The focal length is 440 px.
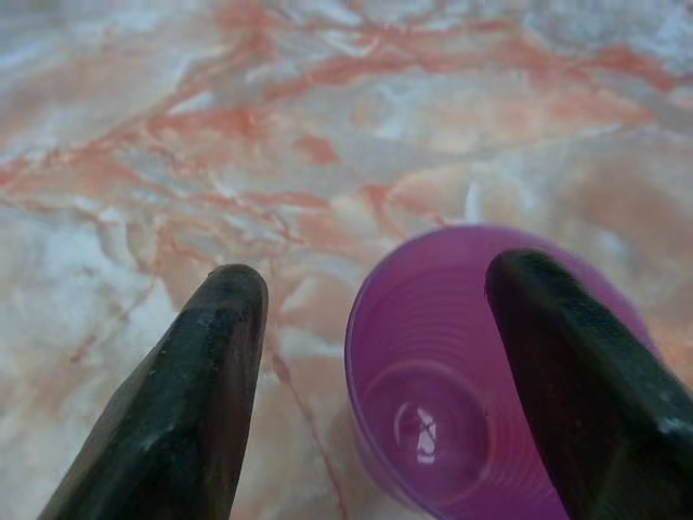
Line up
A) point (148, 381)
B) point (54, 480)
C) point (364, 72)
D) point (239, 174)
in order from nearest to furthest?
point (148, 381) → point (54, 480) → point (239, 174) → point (364, 72)

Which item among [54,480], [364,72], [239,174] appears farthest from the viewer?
[364,72]

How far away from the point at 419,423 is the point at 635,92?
295 mm

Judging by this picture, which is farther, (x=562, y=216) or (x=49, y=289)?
(x=562, y=216)

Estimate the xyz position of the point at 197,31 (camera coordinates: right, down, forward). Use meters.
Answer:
(-0.108, -0.164, 0.313)

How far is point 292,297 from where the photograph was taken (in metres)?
0.201

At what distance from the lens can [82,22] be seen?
1.011ft

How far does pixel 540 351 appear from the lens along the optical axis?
0.263 feet

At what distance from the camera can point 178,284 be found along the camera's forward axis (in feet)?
0.660

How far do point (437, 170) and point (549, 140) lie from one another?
83 millimetres

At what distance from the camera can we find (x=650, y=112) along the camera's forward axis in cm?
30.4

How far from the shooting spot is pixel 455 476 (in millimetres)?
164

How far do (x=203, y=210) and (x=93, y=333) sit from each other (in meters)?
0.076

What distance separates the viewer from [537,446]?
0.275 ft

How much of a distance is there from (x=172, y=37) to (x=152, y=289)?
0.205 meters

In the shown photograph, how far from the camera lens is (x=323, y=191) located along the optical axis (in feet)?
0.785

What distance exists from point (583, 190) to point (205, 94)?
0.236 metres

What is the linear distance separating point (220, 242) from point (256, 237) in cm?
1.7

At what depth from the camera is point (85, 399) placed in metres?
0.171

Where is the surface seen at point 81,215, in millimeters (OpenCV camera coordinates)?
(-133, -23, 218)

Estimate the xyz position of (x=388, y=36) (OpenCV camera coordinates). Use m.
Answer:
(0.030, -0.170, 0.330)

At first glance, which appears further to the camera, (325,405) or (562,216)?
(562,216)
